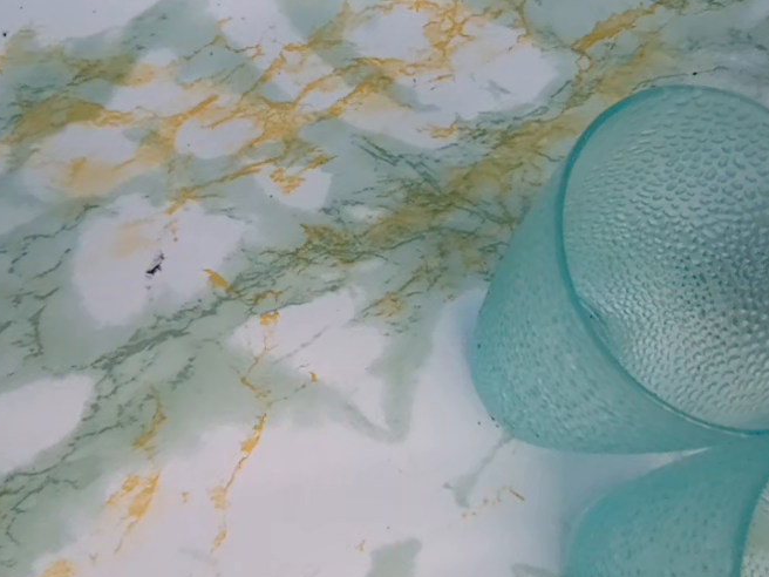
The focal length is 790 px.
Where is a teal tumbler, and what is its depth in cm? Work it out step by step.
Pixel: (687, 292)
Edges: (678, 86), (678, 449)
Span in the image = 449 - 86 = 363 px
Physical span ≈ 8.0 cm
Distance = focal length * physical span / span in the image = 790 * 8.0 / 363 = 17.4 cm
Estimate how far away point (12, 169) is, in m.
0.278
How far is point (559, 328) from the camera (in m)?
0.179
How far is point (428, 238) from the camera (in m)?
0.295
